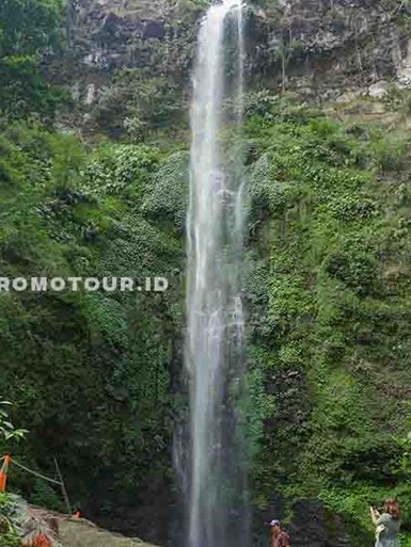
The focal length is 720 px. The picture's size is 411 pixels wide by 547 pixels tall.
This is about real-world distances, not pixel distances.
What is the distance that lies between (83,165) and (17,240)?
517cm

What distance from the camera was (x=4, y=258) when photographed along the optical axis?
12.6 meters

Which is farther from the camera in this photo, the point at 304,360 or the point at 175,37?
the point at 175,37

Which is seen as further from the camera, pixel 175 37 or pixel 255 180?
pixel 175 37

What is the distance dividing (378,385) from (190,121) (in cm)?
1217

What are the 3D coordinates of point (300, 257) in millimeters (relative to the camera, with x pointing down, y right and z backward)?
(-359, 2129, -16035)

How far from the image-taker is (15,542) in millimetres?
4405

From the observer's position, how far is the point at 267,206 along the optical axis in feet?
56.7

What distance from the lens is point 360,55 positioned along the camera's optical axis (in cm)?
2288

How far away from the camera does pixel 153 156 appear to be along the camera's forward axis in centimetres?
1978

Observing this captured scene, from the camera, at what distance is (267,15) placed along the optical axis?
24.3m

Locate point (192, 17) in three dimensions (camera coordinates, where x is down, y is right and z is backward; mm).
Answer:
(-9021, -451, -25235)

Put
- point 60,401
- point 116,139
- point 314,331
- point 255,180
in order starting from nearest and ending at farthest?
point 60,401
point 314,331
point 255,180
point 116,139

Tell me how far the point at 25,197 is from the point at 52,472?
18.5ft

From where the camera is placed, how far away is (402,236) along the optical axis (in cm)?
1535

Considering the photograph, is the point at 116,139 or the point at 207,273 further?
the point at 116,139

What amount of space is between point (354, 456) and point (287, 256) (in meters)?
5.25

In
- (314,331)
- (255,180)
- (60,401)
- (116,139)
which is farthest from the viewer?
(116,139)

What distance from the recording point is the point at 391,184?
16874 millimetres

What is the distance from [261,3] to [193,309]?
43.3 feet

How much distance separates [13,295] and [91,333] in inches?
68.8

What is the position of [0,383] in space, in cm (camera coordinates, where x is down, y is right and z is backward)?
(169, -315, -1100)

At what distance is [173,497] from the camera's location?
13.3 metres
